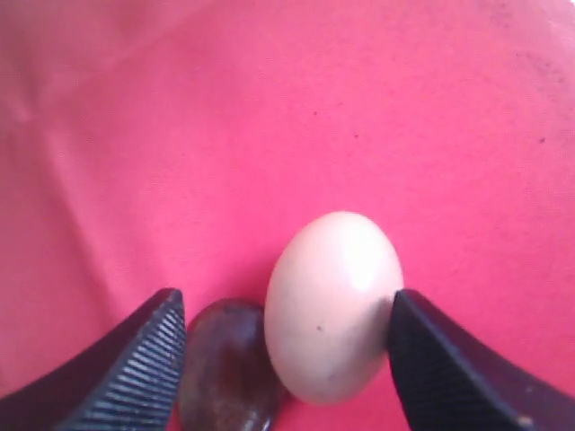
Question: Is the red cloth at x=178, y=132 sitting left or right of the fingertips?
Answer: Left

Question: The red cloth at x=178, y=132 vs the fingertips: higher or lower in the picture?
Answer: Higher

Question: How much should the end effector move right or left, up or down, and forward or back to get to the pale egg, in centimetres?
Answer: Right by 1.2cm, up by 1.3cm, forward by 0.1cm

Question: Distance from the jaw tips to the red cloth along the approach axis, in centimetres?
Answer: 7.0cm

